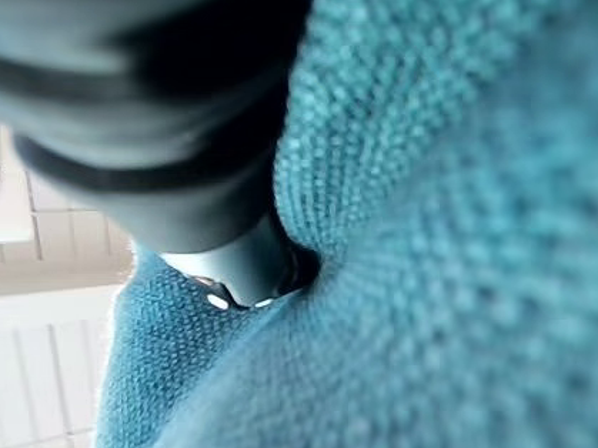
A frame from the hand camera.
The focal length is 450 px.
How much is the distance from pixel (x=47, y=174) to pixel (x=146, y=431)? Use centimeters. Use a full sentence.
Between pixel (x=47, y=174) and pixel (x=146, y=431), the distance is 6.1 cm.
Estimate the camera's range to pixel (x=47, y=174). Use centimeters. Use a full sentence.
From the lens, pixel (x=47, y=174) is about 7.7 cm away.
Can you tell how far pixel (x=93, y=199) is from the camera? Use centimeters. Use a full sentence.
Relative to the camera, pixel (x=93, y=199) sits at a depth of 7.8 cm.
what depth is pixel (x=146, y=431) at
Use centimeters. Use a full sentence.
Pixel (x=146, y=431) is at a depth of 10.3 cm.
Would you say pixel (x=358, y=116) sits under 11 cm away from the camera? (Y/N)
Y.
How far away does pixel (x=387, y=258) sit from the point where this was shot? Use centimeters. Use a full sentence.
In this image, the depth of pixel (x=387, y=258) is roughly 6.2 cm.
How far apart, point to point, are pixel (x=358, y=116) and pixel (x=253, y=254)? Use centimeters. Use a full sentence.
Pixel (x=253, y=254) lies at a distance from pixel (x=358, y=116) of about 3.7 cm.
